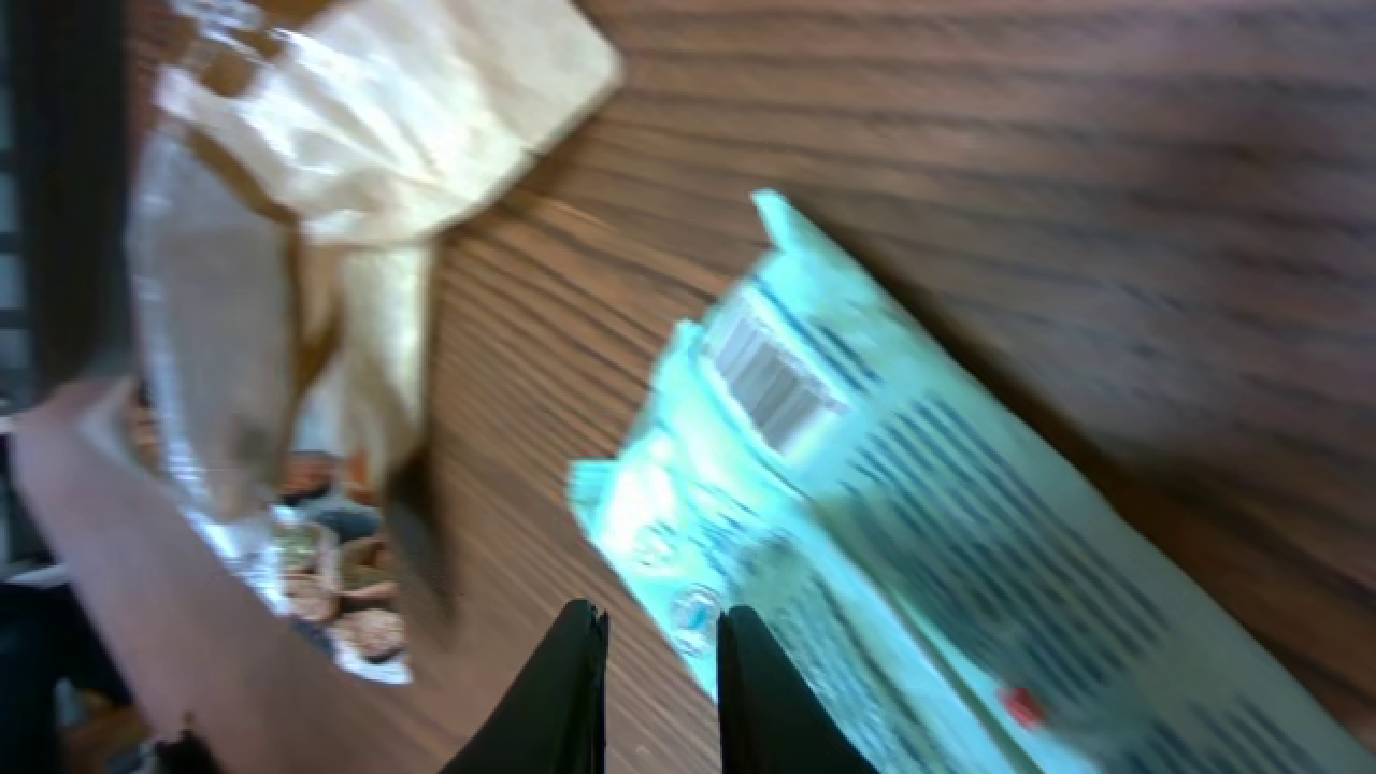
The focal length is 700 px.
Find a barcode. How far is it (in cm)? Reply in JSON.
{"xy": [781, 396], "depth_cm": 11.7}
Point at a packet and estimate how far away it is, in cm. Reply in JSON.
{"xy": [828, 491], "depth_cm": 11.3}
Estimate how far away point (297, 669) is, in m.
0.297
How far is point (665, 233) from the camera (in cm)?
14.6
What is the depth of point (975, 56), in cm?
10.6
